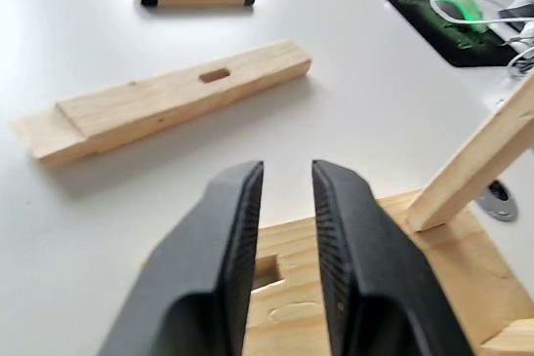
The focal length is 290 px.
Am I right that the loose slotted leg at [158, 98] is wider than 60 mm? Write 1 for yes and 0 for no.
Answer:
0
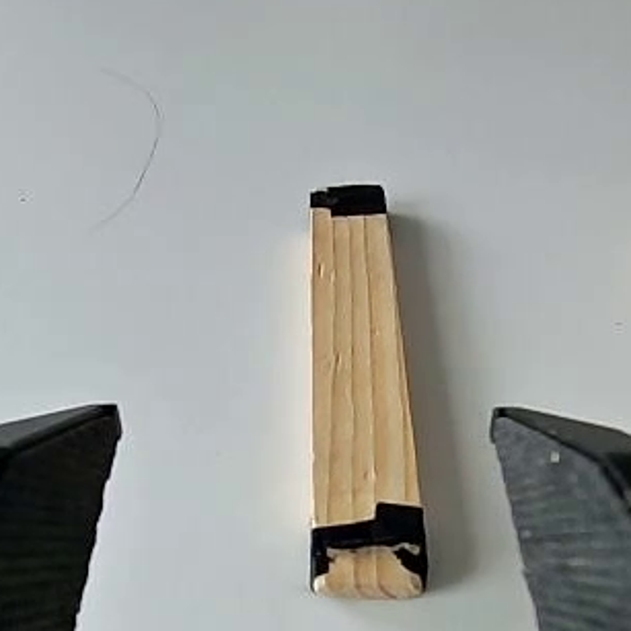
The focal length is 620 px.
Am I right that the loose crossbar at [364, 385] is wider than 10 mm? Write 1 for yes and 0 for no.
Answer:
1
